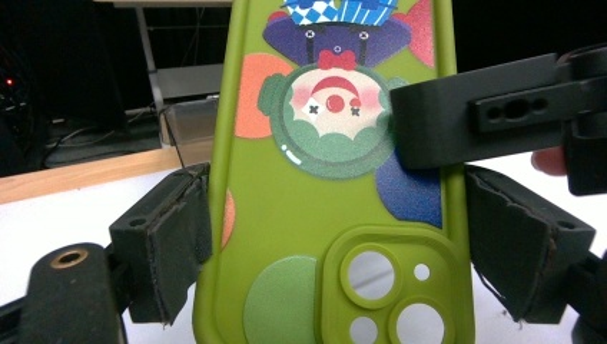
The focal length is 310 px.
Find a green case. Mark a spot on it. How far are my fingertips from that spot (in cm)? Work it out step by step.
Where the fingertips would meet: pixel (330, 193), depth ≈ 11.4 cm
Green case: pixel (338, 265), depth ≈ 7.9 cm
Forward = object depth - fingertip depth = 7.9 - 11.4 = -3.5 cm
Right of the fingertips ≈ -0.1 cm
Down from the fingertips ≈ 1.6 cm
Total distance = √(forward² + right² + down²) = √((-3.5)² + (-0.1)² + 1.6²) = 3.8 cm
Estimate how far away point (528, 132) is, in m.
0.082
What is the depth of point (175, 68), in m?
1.538
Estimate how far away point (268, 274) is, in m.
0.080
